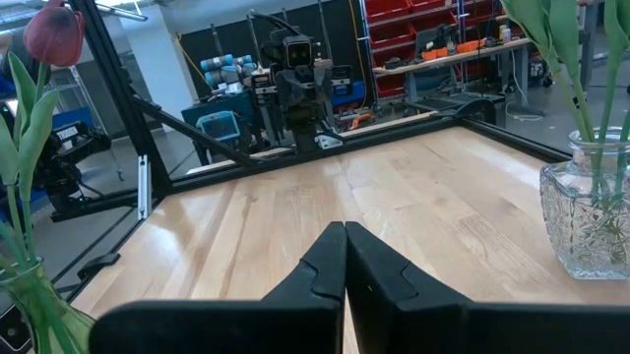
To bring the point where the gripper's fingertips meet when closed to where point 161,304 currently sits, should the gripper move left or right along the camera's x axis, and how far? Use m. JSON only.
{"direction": "left", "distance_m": 0.027}

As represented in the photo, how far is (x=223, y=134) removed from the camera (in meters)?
2.629

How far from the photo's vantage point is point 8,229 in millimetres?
257

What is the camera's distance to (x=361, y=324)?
8.1 cm

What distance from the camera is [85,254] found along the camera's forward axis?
0.555 metres

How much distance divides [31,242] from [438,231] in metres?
0.417

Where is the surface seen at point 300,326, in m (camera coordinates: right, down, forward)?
(-0.002, 0.016, 0.035)

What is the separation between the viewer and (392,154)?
678 millimetres

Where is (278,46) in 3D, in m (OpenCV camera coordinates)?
(-0.075, -0.255, 0.613)

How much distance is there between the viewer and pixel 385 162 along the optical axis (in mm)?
646

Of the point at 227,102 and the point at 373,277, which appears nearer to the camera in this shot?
the point at 373,277

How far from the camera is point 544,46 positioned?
258mm

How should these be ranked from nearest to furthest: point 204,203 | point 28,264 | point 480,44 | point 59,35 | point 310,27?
point 59,35, point 28,264, point 204,203, point 480,44, point 310,27

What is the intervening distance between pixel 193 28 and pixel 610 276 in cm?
522.9

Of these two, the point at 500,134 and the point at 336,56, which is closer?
the point at 500,134

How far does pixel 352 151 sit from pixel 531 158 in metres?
0.359

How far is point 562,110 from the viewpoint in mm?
3032

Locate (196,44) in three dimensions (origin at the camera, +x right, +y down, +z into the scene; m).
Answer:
(-1.717, -1.906, 4.503)

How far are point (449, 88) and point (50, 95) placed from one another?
151.27 inches

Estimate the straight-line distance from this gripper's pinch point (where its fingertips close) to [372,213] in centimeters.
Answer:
37.2

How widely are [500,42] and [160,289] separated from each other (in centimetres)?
355.7

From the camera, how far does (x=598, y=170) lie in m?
0.246

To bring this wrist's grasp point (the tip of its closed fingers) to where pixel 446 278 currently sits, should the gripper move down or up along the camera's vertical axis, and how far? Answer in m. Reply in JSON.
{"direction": "down", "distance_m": 0.083}

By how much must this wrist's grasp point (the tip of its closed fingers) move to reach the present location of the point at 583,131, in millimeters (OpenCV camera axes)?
(206, -57, 146)

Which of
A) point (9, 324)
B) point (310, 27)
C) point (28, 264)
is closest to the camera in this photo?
point (28, 264)

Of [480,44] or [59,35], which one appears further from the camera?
[480,44]

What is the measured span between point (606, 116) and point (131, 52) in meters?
5.719
